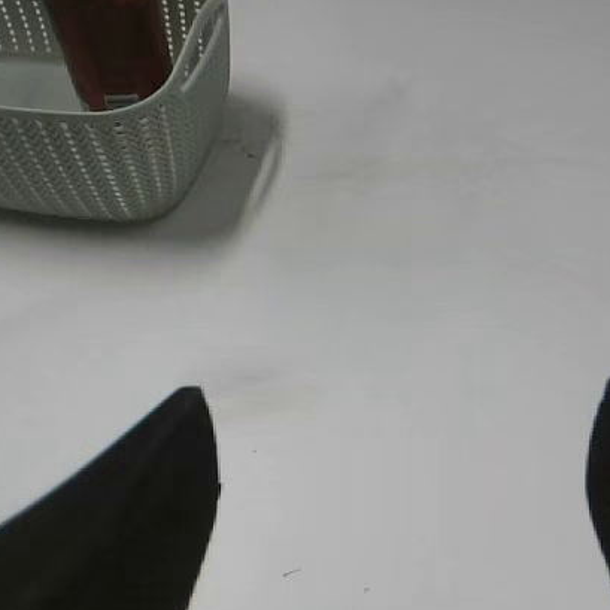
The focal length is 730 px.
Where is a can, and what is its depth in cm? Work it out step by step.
Location: (109, 29)
Edge pixels: (58, 39), (161, 13)
Size in pixels = sqrt((161 - 58)^2 + (39 - 13)^2) = 106 px
Actual size ≈ 5.1 cm
Depth = focal length * actual size / size in pixels = 730 * 5.1 / 106 = 35.1 cm
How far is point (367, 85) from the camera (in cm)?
48.9
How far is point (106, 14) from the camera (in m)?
0.35
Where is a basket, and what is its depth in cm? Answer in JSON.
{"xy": [100, 154], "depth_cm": 34.7}
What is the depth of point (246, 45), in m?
0.51
